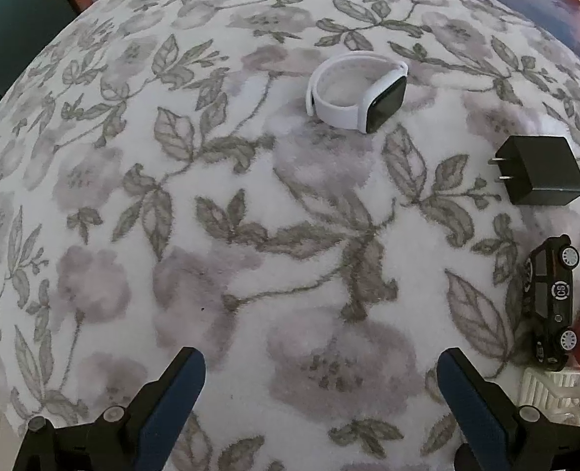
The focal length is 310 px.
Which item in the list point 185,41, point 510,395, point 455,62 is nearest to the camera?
point 510,395

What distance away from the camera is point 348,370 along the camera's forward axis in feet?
0.436

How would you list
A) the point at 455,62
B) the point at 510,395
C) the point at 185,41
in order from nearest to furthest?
the point at 510,395 < the point at 455,62 < the point at 185,41

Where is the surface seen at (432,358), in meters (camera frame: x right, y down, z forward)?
(0.070, 0.060, 0.130)

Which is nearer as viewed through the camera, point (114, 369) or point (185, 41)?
point (114, 369)

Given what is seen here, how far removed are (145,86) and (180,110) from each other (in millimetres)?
54

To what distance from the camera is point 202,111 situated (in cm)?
18.7

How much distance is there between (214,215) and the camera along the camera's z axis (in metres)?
0.162

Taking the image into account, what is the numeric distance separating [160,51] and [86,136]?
3.86 inches

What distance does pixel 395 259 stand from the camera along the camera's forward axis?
0.147 meters

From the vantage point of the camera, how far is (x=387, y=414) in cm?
12.4

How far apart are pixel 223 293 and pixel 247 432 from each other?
7.1 cm

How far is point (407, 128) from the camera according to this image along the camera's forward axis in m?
0.170

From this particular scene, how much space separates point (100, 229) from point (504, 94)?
11.93 inches

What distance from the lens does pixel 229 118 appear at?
7.17 inches

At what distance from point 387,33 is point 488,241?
0.602ft

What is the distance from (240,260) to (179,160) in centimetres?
7.7

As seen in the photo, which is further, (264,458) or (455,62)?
(455,62)

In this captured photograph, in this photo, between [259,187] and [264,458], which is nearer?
[264,458]

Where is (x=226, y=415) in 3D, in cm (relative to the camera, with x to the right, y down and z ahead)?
(-3.4, 8.8, 13.0)

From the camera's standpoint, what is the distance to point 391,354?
0.133 meters

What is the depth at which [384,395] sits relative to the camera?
0.417ft

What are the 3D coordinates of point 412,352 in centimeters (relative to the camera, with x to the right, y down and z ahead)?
(5.9, 5.7, 13.2)
